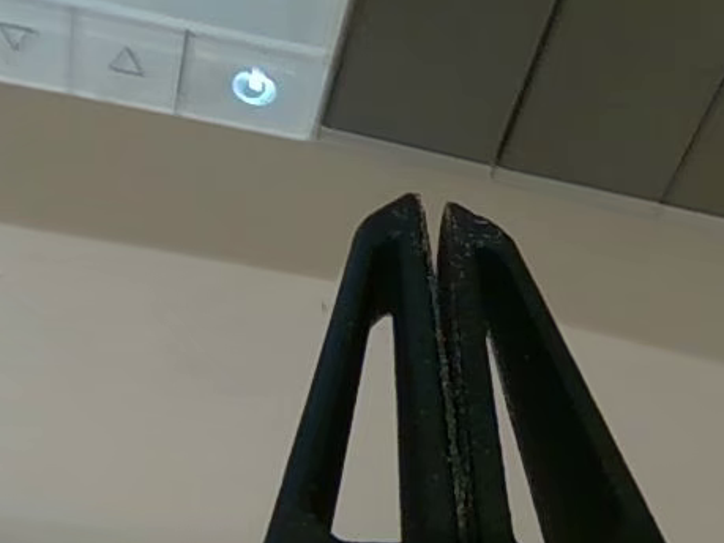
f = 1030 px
Is the point at (155, 406) less than 5 inches from the camera?
No
Need depth of the point at (333, 41) from the camera.
5.7 inches
Is the point at (3, 359) further back in the scene than the point at (347, 106)?
Yes
Give me the range from the camera to the point at (261, 338).
8.5 inches
Please report the distance between the lens and the point at (686, 534).
10.5 inches
How far back from the lens is the point at (46, 131)?
7.0 inches
